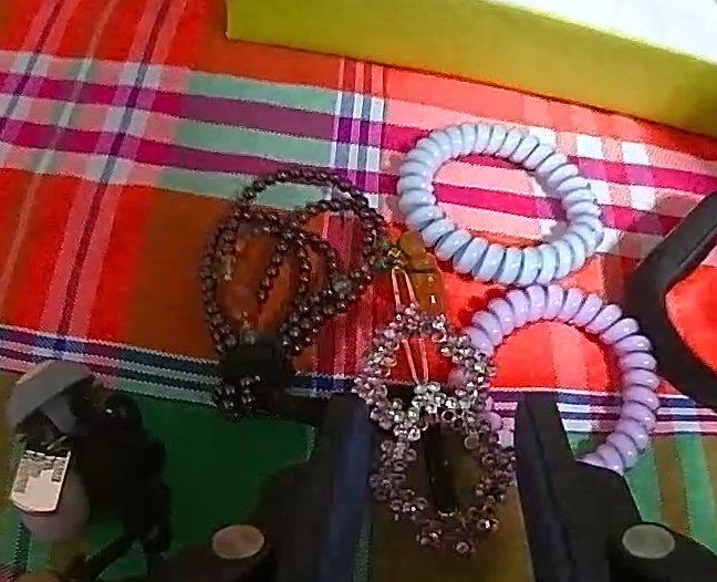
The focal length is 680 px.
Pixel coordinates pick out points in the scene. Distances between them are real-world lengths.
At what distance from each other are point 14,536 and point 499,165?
15.5 cm

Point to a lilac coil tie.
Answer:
(565,346)

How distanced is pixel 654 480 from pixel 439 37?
5.23 inches

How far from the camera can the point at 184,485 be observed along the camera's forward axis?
0.437 feet

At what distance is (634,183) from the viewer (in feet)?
0.627

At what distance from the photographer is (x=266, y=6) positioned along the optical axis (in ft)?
0.592

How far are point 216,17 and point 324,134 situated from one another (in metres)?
0.058

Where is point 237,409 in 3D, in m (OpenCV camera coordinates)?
(-0.026, 0.025, 0.140)

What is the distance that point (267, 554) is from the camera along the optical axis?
0.253 feet

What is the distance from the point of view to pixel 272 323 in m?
0.150

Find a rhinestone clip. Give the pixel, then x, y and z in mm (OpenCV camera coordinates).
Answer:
(438, 446), at (15, 30, 127)

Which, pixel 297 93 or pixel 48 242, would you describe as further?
pixel 297 93

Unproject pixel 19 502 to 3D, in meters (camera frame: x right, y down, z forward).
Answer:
(-0.062, 0.039, 0.109)

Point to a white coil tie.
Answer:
[499,203]

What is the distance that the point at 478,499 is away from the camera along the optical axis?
130mm

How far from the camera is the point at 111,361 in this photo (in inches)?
5.65

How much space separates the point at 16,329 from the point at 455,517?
0.342 ft

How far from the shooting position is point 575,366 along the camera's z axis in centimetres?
15.8

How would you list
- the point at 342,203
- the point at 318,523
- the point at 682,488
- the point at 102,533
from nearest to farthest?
1. the point at 318,523
2. the point at 102,533
3. the point at 682,488
4. the point at 342,203

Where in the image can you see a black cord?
(56, 457)

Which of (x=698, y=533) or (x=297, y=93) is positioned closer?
(x=698, y=533)

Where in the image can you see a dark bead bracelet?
(278, 269)
